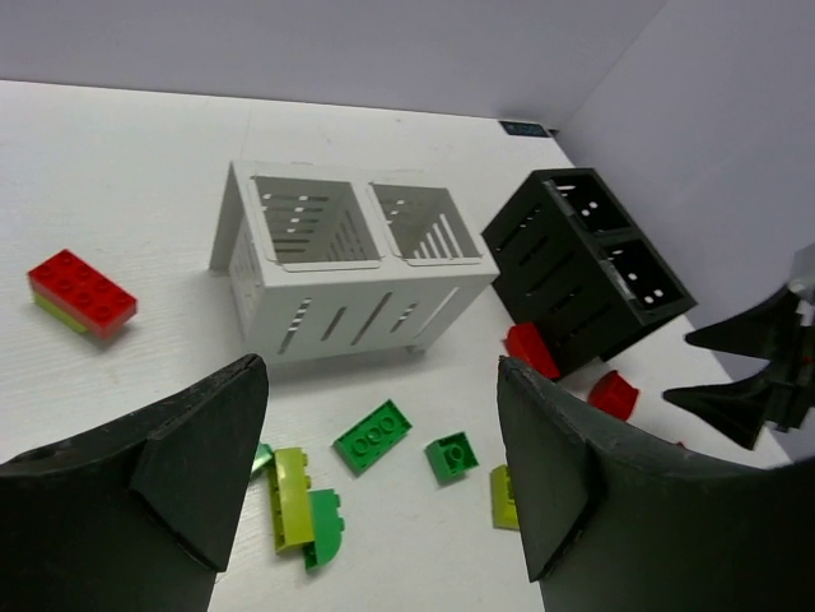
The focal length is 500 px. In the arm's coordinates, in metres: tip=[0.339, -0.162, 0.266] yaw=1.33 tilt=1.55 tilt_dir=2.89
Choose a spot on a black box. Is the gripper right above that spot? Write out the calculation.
Black box: pixel (583, 274)
Going straight down, the gripper lands at: (232, 549)
Error right in the picture ≈ 0.261 m
Error up in the picture ≈ 0.247 m
Picture right, in the arm's axes = (cos(yaw), sin(yaw)) = (cos(1.33), sin(1.33)) = (0.238, 0.971)
Picture up, in the arm's axes = (-sin(yaw), cos(yaw)) = (-0.971, 0.238)
Move = error right × picture right + error up × picture up = 0.261 × (0.238, 0.971) + 0.247 × (-0.971, 0.238) = (-0.178, 0.312) m
Target = tip + move = (0.339, -0.162) + (-0.178, 0.312) = (0.161, 0.150) m
Distance to move = √((-0.178)² + 0.312²) = 0.359 m
Lined up (within 0.02 m)? 0.359 ≥ 0.02, so no
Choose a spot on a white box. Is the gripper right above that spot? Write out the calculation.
White box: pixel (335, 281)
Going straight down, the gripper lands at: (232, 549)
Error right in the picture ≈ 0.014 m
Error up in the picture ≈ 0.135 m
Picture right, in the arm's axes = (cos(yaw), sin(yaw)) = (cos(1.33), sin(1.33)) = (0.238, 0.971)
Picture up, in the arm's axes = (-sin(yaw), cos(yaw)) = (-0.971, 0.238)
Move = error right × picture right + error up × picture up = 0.014 × (0.238, 0.971) + 0.135 × (-0.971, 0.238) = (-0.128, 0.046) m
Target = tip + move = (0.339, -0.162) + (-0.128, 0.046) = (0.211, -0.116) m
Distance to move = √((-0.128)² + 0.046²) = 0.136 m
Lined up (within 0.02 m)? 0.136 ≥ 0.02, so no
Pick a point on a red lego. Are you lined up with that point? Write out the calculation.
Red lego: pixel (66, 281)
Going straight down, the gripper lands at: (232, 549)
Error right in the picture ≈ -0.151 m
Error up in the picture ≈ 0.147 m
Picture right, in the arm's axes = (cos(yaw), sin(yaw)) = (cos(1.33), sin(1.33)) = (0.238, 0.971)
Picture up, in the arm's axes = (-sin(yaw), cos(yaw)) = (-0.971, 0.238)
Move = error right × picture right + error up × picture up = -0.151 × (0.238, 0.971) + 0.147 × (-0.971, 0.238) = (-0.179, -0.112) m
Target = tip + move = (0.339, -0.162) + (-0.179, -0.112) = (0.160, -0.274) m
Distance to move = √((-0.179)² + (-0.112)²) = 0.211 m
Lined up (within 0.02 m)? 0.211 ≥ 0.02, so no
